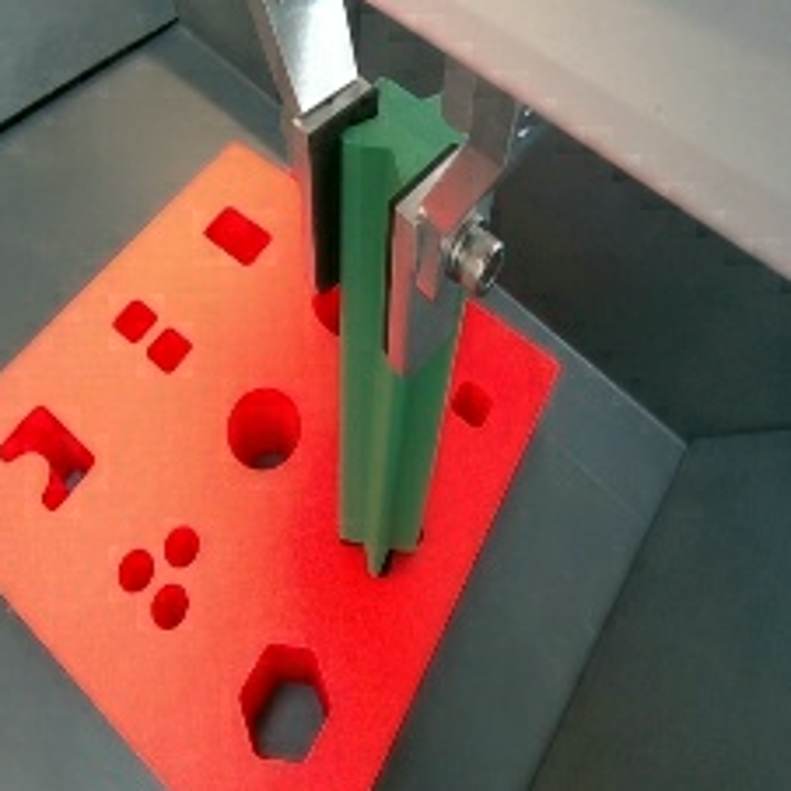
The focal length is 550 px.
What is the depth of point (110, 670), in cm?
21.7
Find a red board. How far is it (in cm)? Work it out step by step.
Pixel: (152, 484)
Edge pixels: (77, 298), (433, 649)
Size in the image = √((433 - 77)² + (649 - 298)²) = 500 px
True size ≈ 22.7 cm
Depth = focal length × true size / size in the image = 550 × 22.7 / 500 = 25.0 cm
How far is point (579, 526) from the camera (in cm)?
30.8
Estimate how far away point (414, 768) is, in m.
0.25
